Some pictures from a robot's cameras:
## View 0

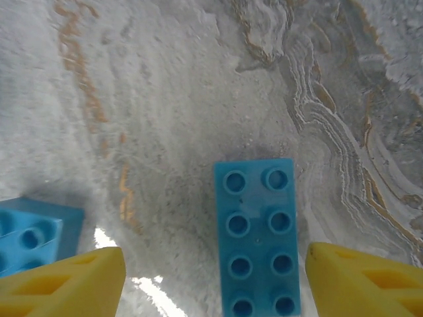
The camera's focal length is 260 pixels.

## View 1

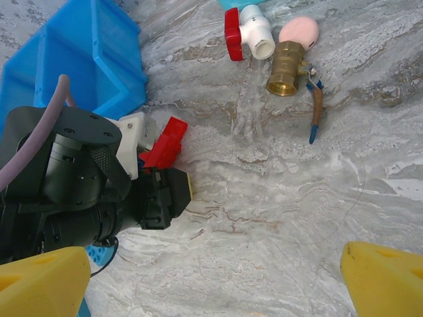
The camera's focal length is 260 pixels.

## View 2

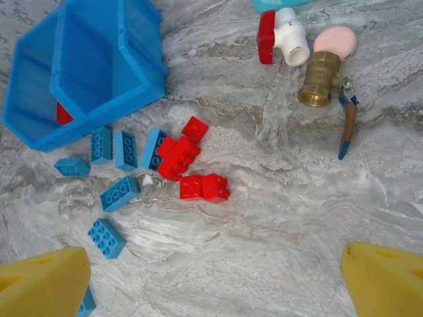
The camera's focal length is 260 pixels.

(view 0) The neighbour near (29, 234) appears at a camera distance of 0.101 meters.
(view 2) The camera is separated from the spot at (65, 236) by 0.472 meters.
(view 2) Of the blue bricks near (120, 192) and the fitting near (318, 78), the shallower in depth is the fitting.
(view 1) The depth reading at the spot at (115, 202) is 0.241 meters.
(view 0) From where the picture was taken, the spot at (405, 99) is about 0.122 meters away.
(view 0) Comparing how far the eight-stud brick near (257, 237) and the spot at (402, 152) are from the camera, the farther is the spot at (402, 152).
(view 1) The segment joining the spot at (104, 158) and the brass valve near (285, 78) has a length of 0.218 meters.
